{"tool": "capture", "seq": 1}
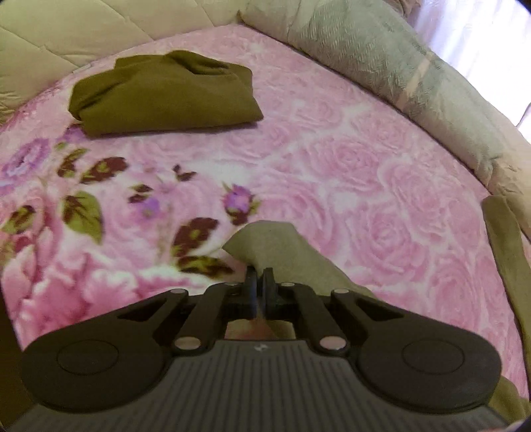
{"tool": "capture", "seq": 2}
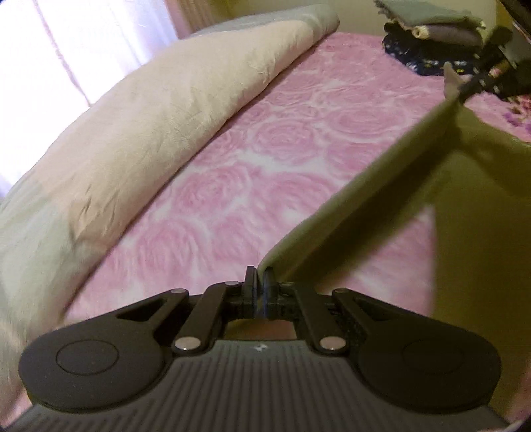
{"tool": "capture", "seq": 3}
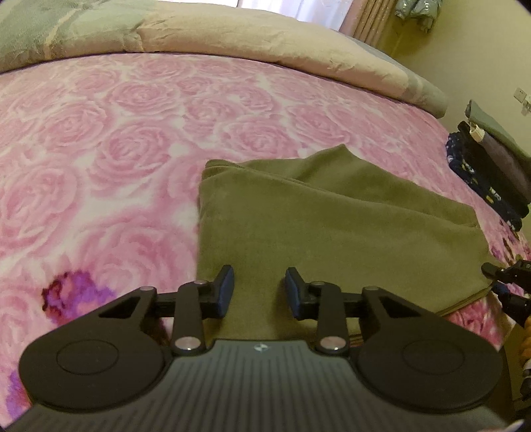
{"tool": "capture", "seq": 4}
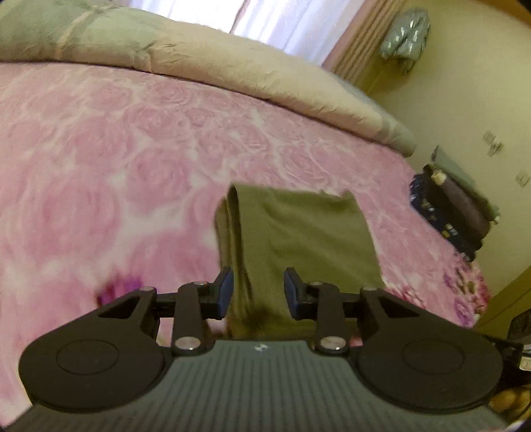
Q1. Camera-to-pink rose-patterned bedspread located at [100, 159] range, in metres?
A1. Roughly 0.269 metres

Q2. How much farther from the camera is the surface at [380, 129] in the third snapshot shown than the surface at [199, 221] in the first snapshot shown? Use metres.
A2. 0.245 metres

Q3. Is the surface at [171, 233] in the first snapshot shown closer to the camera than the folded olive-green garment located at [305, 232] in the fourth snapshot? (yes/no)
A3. Yes

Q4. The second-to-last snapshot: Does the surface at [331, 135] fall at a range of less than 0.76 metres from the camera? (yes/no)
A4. Yes

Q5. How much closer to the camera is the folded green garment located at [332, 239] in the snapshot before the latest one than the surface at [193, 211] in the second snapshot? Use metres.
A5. 0.163 metres

